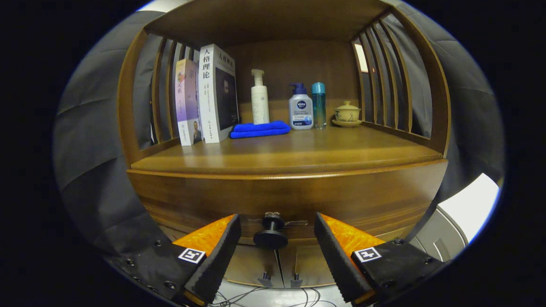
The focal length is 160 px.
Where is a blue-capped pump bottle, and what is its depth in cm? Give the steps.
Pixel: (300, 109)
Edge pixels: (288, 107), (312, 106)
Apparent span = sqrt((312 - 288)^2 + (107 - 106)^2) = 24 px
Physical span: about 6.0 cm
Distance from the camera = focal length * physical span / apparent span = 160 * 6.0 / 24 = 40.0 cm
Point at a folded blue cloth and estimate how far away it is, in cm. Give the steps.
Pixel: (260, 129)
Edge pixels: (231, 132), (289, 126)
Apparent span = sqrt((289 - 231)^2 + (132 - 126)^2) = 58 px
Physical span: about 13.3 cm
Distance from the camera = focal length * physical span / apparent span = 160 * 13.3 / 58 = 36.7 cm
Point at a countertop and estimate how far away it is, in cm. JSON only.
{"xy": [295, 154], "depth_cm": 19.7}
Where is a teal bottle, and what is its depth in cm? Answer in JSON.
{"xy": [319, 103], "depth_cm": 37.3}
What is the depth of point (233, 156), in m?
0.207
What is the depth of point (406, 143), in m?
0.212
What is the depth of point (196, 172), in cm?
16.7
